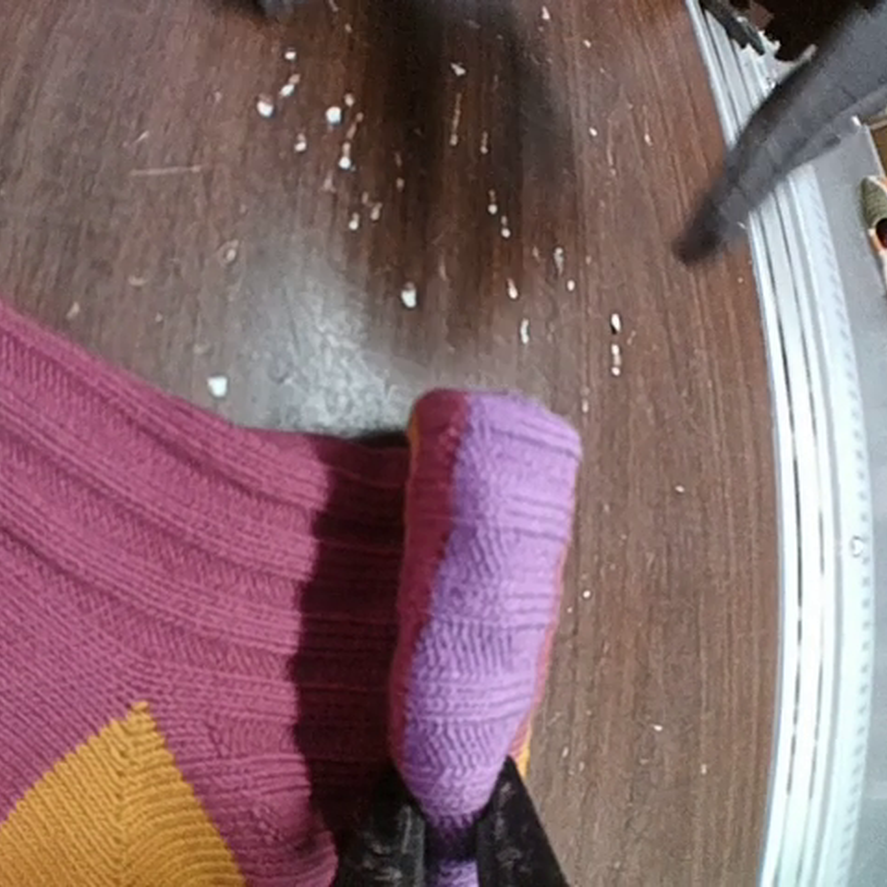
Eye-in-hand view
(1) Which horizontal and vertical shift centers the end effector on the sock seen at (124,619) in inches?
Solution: 1.7 inches left, 1.5 inches up
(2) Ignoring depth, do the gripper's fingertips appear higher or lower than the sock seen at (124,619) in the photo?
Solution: Lower
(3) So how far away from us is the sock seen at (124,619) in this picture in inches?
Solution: Around 2.8 inches
